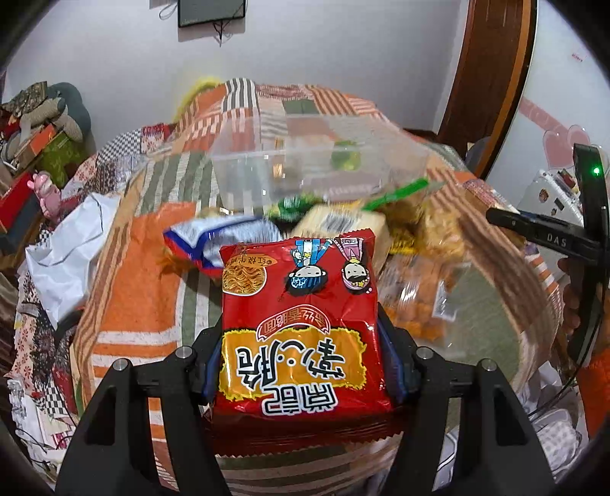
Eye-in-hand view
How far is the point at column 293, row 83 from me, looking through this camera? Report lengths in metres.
about 1.335 m

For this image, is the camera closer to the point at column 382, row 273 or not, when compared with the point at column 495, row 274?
yes

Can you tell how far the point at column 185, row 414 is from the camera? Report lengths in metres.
about 0.046 m

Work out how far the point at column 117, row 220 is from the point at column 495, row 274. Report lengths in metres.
about 0.529 m

